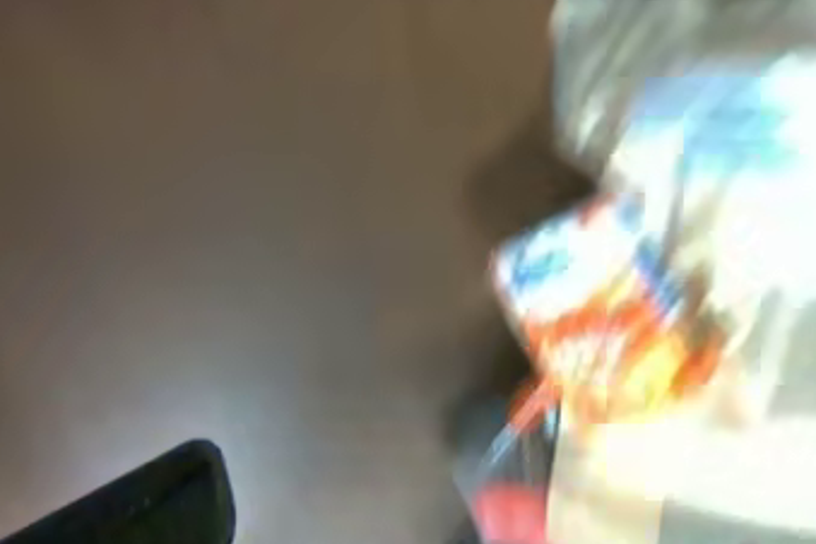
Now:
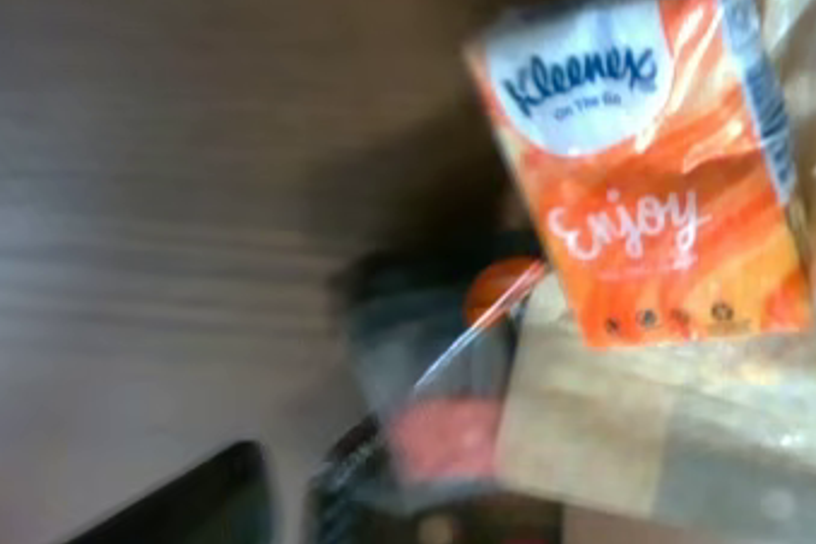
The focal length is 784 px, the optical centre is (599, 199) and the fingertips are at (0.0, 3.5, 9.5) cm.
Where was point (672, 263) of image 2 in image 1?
[612, 364]
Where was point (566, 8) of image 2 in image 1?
[534, 226]
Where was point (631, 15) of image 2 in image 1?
[566, 222]
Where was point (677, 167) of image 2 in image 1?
[604, 308]
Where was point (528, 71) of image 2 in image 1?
[517, 262]
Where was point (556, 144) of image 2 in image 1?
[538, 304]
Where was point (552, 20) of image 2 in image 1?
[527, 233]
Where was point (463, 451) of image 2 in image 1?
[523, 525]
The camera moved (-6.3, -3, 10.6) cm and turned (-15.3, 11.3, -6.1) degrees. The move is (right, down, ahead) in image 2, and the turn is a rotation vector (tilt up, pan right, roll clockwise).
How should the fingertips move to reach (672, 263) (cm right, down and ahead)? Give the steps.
In image 1: (612, 364)
Lens distortion: small
Corrected for the turn = (612, 364) rotated by (15.3, -11.3, 6.1) degrees = (450, 145)
Shift in x = 450 − 672 = -222 px
Pixels from centre = 450 − 599 = -149 px
Depth = (focal length × move right − pixels from centre × move ahead) ÷ shift = (784 × (-6.3) − (-149) × 10.6) ÷ (-222) = (-4939.2 − (-1579.4)) ÷ (-222) = -3359.8 ÷ (-222) = 15.1 cm
Right of the camera = (x − centre x) × depth ÷ focal length = (672 − 599) × 15.1 ÷ 784 = 1.4 cm
Down from the camera = (y − centre y) × depth ÷ focal length = (263 − 199) × 15.1 ÷ 784 = 1.2 cm
Offset = (right, down, depth) − fingertips = (1.4, 1.2, 15.1) − (0.0, 3.5, 9.5) = (1.4, -2.3, 5.6) cm
Between the fingers? no
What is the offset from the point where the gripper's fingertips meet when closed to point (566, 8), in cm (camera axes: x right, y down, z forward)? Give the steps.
In image 1: (534, 226)
Lens distortion: small
Corrected for the turn = (534, 226) rotated by (15.3, -11.3, 6.1) degrees = (378, -6)
Shift in x = 378 − 566 = -188 px
Pixels from centre = 378 − 599 = -221 px
Depth = (focal length × move right − pixels from centre × move ahead) ÷ shift = (784 × (-6.3) − (-221) × 10.6) ÷ (-188) = (-4939.2 − (-2342.6)) ÷ (-188) = -2596.6 ÷ (-188) = 13.8 cm
Right of the camera = (x − centre x) × depth ÷ focal length = (566 − 599) × 13.8 ÷ 784 = -0.6 cm
Down from the camera = (y − centre y) × depth ÷ focal length = (8 − 199) × 13.8 ÷ 784 = -3.4 cm
Offset = (right, down, depth) − fingertips = (-0.6, -3.4, 13.8) − (0.0, 3.5, 9.5) = (-0.6, -6.9, 4.3) cm
Between the fingers? no
